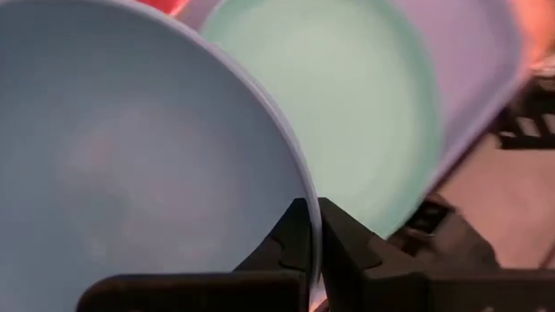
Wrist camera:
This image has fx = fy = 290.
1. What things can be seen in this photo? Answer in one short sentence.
A blue-grey round dish held by a black gripper, a pale green round dish, a light purple tray-like surface and a bit of something red are in view.
2. How much distance separates the camera from pixel <88, 237>?
about 5.2 in
3. closer one? pixel <395, 259> / pixel <192, 71>
pixel <395, 259>
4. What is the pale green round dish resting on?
a light purple tray-like surface
5. What's the camera depth reading for the point near <127, 154>?
about 4.9 in
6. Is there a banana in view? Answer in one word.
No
